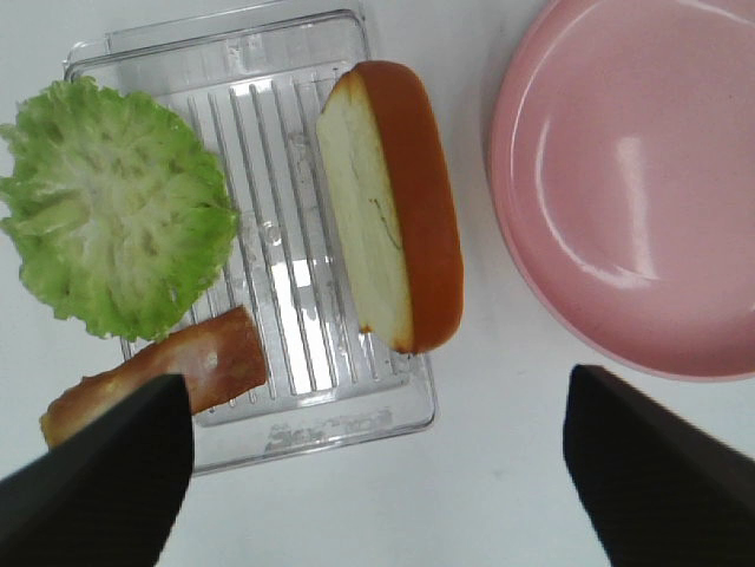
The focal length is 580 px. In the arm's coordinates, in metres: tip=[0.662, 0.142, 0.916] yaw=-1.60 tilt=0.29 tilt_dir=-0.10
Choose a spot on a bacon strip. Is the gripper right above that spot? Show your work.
Bacon strip: pixel (218, 357)
Where the gripper would land: (362, 307)
Error right in the picture ≈ -0.073 m
Error up in the picture ≈ -0.035 m
Picture right, in the arm's axes = (cos(yaw), sin(yaw)) = (cos(-1.60), sin(-1.60)) = (-0.029, -1.000)
Picture up, in the arm's axes = (-sin(yaw), cos(yaw)) = (1.000, -0.029)
Move = error right × picture right + error up × picture up = -0.073 × (-0.029, -1.000) + (-0.035) × (1.000, -0.029) = (-0.033, 0.074) m
Target = tip + move = (0.662, 0.142) + (-0.033, 0.074) = (0.629, 0.216) m
Length of the move = √((-0.033)² + 0.074²) = 0.081 m
Lined up (within 0.02 m)? 0.081 ≥ 0.02, so no
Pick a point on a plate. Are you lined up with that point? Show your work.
Plate: pixel (622, 144)
Where the gripper would land: (362, 307)
Error right in the picture ≈ 0.134 m
Error up in the picture ≈ 0.079 m
Picture right, in the arm's axes = (cos(yaw), sin(yaw)) = (cos(-1.60), sin(-1.60)) = (-0.029, -1.000)
Picture up, in the arm's axes = (-sin(yaw), cos(yaw)) = (1.000, -0.029)
Move = error right × picture right + error up × picture up = 0.134 × (-0.029, -1.000) + 0.079 × (1.000, -0.029) = (0.075, -0.136) m
Target = tip + move = (0.662, 0.142) + (0.075, -0.136) = (0.737, 0.006) m
Length of the move = √(0.075² + (-0.136)²) = 0.155 m
Lined up (within 0.02 m)? 0.155 ≥ 0.02, so no
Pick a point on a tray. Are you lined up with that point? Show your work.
Tray: pixel (248, 73)
Where the gripper would land: (362, 307)
Error right in the picture ≈ -0.060 m
Error up in the picture ≈ 0.112 m
Picture right, in the arm's axes = (cos(yaw), sin(yaw)) = (cos(-1.60), sin(-1.60)) = (-0.029, -1.000)
Picture up, in the arm's axes = (-sin(yaw), cos(yaw)) = (1.000, -0.029)
Move = error right × picture right + error up × picture up = -0.060 × (-0.029, -1.000) + 0.112 × (1.000, -0.029) = (0.114, 0.057) m
Target = tip + move = (0.662, 0.142) + (0.114, 0.057) = (0.776, 0.199) m
Length of the move = √(0.114² + 0.057²) = 0.127 m
Lined up (within 0.02 m)? 0.127 ≥ 0.02, so no
